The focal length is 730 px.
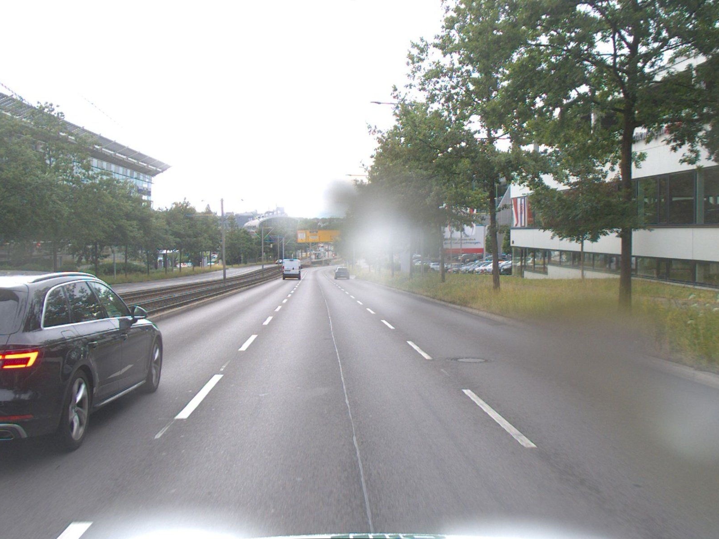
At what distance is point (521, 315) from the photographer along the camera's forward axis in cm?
1946

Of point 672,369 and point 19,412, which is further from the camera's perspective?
point 672,369

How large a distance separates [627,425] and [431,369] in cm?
416

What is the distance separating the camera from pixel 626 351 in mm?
12416

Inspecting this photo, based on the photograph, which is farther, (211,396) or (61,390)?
(211,396)

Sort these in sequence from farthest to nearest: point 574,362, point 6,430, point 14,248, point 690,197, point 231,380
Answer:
point 14,248
point 690,197
point 574,362
point 231,380
point 6,430

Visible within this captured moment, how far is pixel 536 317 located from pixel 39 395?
14.8 metres

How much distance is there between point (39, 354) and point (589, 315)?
1301 cm

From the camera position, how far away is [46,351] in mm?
5351

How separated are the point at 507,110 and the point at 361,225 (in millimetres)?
59276

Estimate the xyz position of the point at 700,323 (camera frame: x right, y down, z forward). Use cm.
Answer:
(609, 92, 1305)

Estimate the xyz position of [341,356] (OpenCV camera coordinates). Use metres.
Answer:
(-0.31, 1.41, 12.36)

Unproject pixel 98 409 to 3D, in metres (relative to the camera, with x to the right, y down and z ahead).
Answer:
(-2.33, 1.19, 6.46)

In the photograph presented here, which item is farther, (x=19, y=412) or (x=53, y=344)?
(x=53, y=344)

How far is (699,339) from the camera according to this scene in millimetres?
11395

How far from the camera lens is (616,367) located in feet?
36.6

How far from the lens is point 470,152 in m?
25.8

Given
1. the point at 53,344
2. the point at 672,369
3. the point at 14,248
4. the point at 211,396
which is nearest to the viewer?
the point at 53,344

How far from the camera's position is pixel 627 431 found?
6.87 meters

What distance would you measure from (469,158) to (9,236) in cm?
3838

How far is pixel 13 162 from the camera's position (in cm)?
5324

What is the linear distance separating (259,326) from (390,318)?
447cm

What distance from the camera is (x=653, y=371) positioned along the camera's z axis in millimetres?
10707
